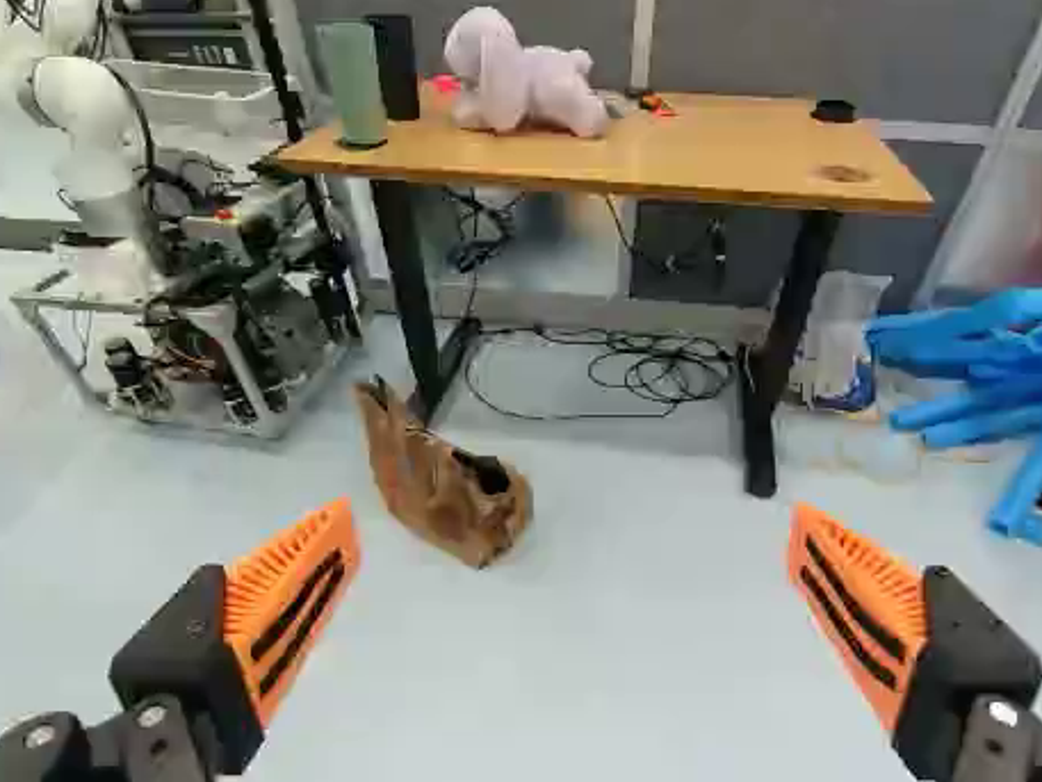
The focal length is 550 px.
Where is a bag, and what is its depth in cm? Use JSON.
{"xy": [443, 486], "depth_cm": 102.5}
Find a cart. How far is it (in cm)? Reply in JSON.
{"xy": [199, 349], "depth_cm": 127.2}
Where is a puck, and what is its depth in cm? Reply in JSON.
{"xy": [831, 110], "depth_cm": 110.4}
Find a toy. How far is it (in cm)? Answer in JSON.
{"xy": [518, 71], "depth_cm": 93.6}
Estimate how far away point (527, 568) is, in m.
1.123
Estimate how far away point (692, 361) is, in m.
1.661
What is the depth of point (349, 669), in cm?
96.6
